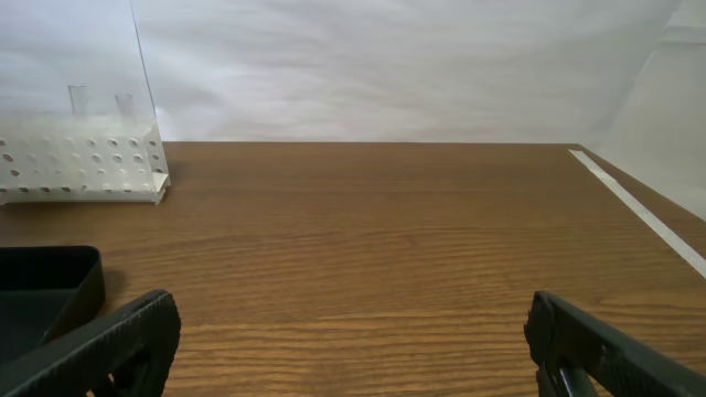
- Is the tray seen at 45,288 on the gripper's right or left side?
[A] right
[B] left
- [B] left
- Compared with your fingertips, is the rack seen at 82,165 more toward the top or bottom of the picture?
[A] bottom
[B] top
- [B] top
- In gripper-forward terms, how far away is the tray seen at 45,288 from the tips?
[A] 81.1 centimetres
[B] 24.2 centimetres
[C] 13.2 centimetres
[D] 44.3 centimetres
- [C] 13.2 centimetres
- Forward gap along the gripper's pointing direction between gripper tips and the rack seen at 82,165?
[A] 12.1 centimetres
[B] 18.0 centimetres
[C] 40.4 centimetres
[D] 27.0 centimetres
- [D] 27.0 centimetres
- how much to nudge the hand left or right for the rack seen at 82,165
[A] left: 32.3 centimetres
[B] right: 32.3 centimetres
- [A] left: 32.3 centimetres
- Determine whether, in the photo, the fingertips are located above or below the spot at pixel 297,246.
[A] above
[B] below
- [B] below
